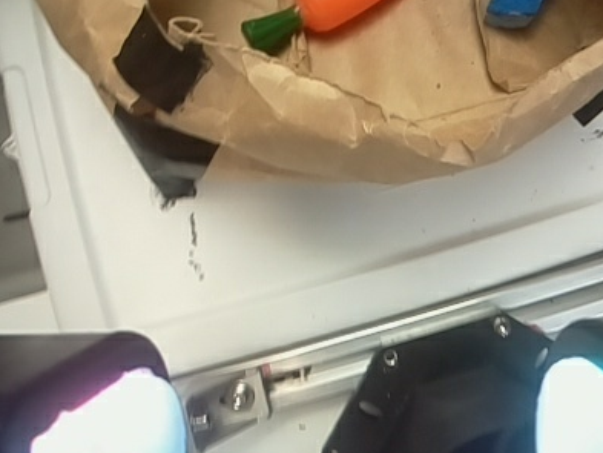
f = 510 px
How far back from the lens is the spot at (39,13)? Approx. 0.295m.
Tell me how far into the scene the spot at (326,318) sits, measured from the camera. Approx. 0.281m.
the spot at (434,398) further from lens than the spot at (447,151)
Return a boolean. True
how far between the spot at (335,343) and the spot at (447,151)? Approx. 0.163m.
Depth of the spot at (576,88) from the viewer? Approx. 0.151m.
